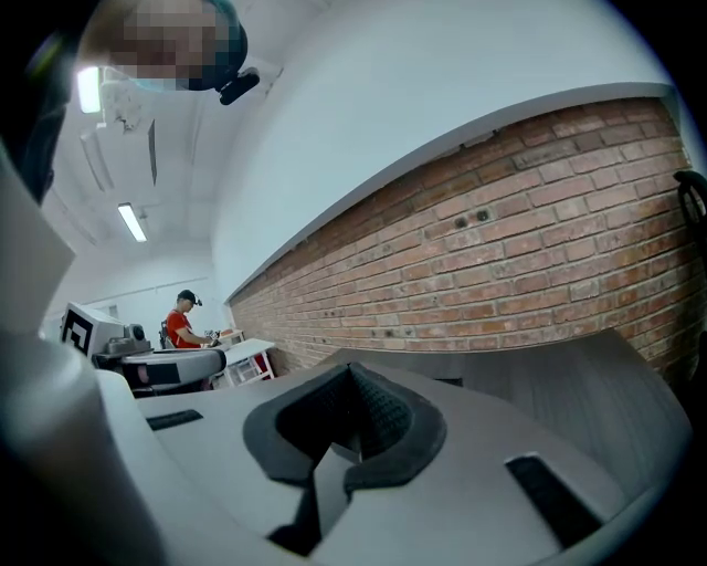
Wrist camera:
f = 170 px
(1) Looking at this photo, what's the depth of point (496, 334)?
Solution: 43.0 centimeters.
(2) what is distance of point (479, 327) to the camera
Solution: 46.5 centimeters.
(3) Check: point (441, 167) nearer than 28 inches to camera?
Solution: Yes.
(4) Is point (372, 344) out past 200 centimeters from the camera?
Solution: No.
